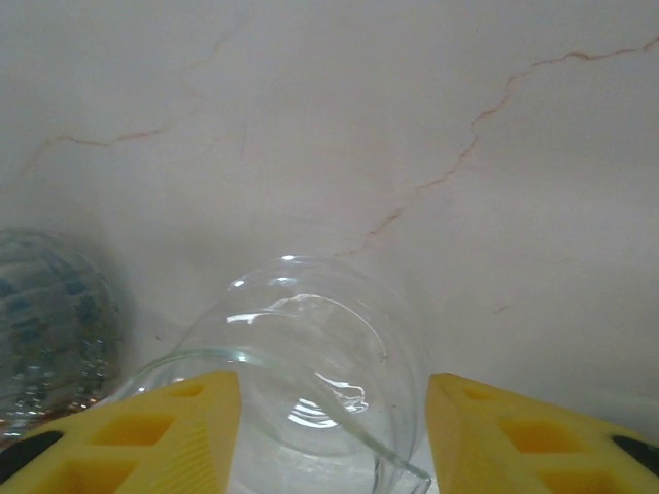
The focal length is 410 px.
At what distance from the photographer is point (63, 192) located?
0.215 m

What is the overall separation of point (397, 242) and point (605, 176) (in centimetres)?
8.6

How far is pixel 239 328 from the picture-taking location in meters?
0.197

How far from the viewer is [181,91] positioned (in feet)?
0.645

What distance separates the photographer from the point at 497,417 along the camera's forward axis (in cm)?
7.1

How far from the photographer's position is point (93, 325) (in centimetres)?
19.0

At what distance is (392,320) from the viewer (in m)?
0.182

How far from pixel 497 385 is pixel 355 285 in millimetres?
75

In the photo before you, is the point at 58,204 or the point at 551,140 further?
the point at 58,204

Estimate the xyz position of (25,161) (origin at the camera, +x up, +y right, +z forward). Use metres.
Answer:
(0.047, -0.166, 0.219)

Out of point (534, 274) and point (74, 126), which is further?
point (74, 126)

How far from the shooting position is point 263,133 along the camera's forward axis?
7.45 inches

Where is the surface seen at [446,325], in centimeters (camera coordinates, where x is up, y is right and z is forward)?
(-3.5, 5.2, 17.7)

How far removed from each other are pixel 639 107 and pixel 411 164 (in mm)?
89

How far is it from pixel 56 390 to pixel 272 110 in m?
0.157

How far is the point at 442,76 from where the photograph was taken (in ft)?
0.559

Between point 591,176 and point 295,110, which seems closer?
point 591,176

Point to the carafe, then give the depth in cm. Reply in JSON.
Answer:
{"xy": [309, 361], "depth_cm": 19.2}
